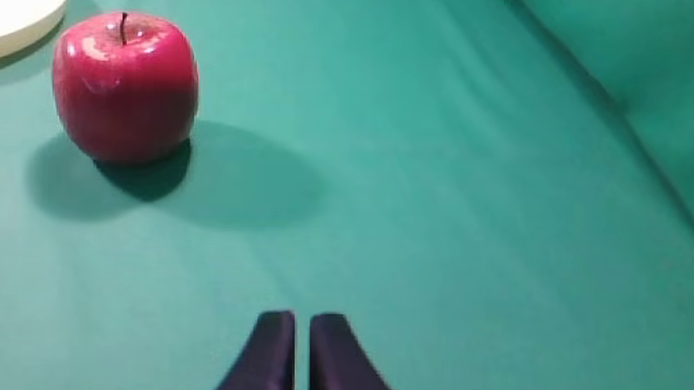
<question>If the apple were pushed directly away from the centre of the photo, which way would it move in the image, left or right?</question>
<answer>left</answer>
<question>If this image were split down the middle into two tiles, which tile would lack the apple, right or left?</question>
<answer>right</answer>
